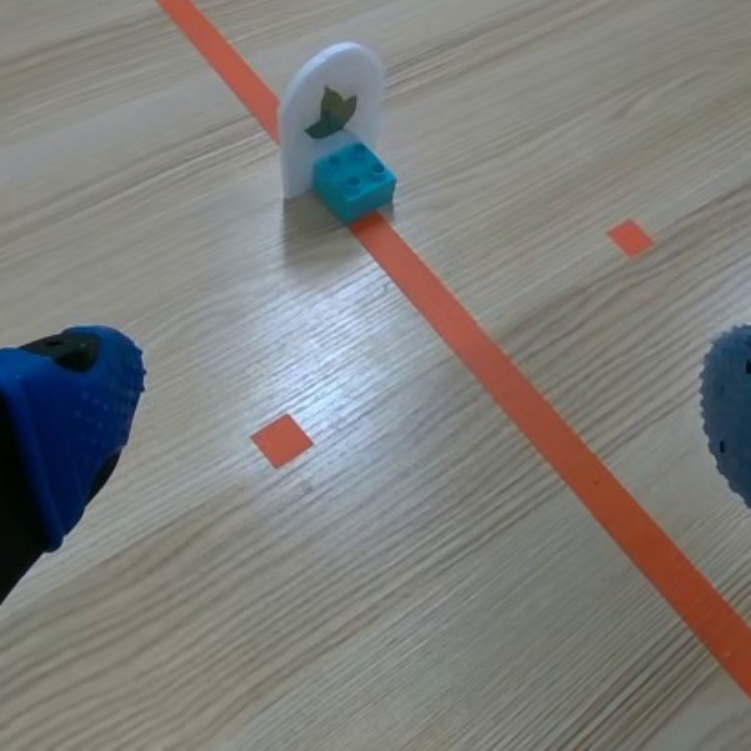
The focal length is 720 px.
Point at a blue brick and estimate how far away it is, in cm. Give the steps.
Pixel: (353, 182)
Edge pixels: (321, 197), (384, 165)
Size in pixels = sqrt((384 - 321)^2 + (197 - 165)^2) = 71 px
True size: about 3.6 cm
Distance from the camera = focal length * true size / size in pixels = 720 * 3.6 / 71 = 36.5 cm
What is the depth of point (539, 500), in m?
0.300
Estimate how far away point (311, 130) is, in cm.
34.9
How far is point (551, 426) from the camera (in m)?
0.318
